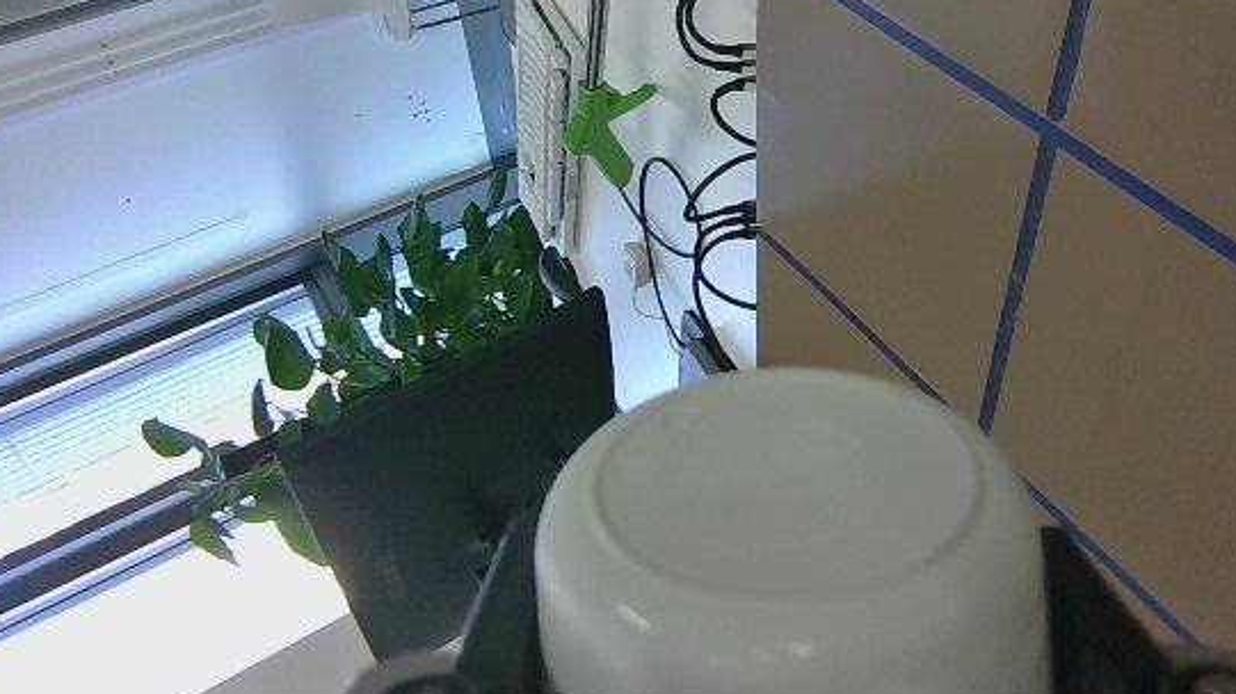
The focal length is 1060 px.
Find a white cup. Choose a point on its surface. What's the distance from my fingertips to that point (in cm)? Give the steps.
Where the fingertips would meet: pixel (784, 578), depth ≈ 16.0 cm
White cup: pixel (789, 555), depth ≈ 11.8 cm
Forward = object depth - fingertip depth = 11.8 - 16.0 = -4.2 cm
Right of the fingertips ≈ -0.3 cm
Down from the fingertips ≈ -1.8 cm
Distance = sqrt(forward^2 + right^2 + down^2) = sqrt((-4.2)^2 + (-0.3)^2 + (-1.8)^2) = 4.6 cm
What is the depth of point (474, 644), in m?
0.12
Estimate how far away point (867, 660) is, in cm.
10.8
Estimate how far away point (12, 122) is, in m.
3.19
